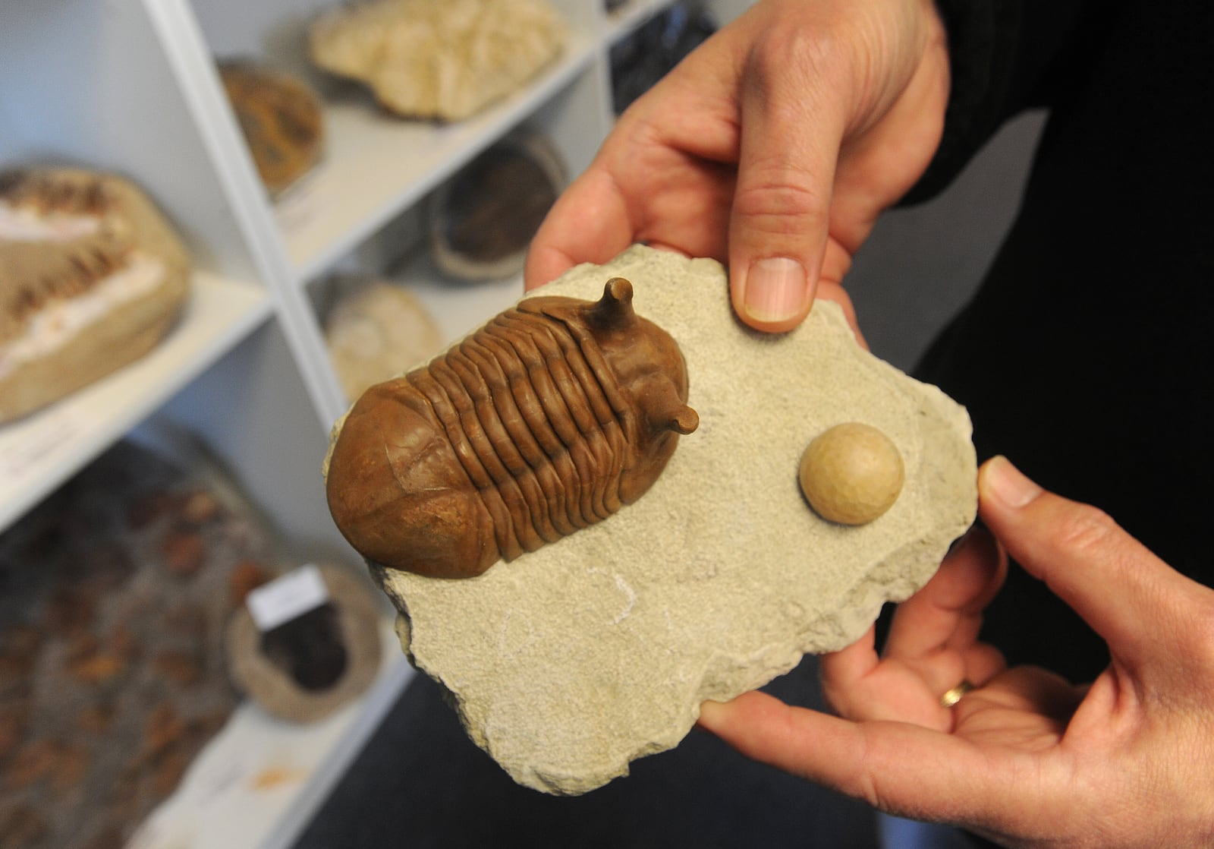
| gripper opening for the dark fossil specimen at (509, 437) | 5.0 cm. |
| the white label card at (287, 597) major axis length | 3.2 cm. |
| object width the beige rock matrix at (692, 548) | 14.0 cm. |
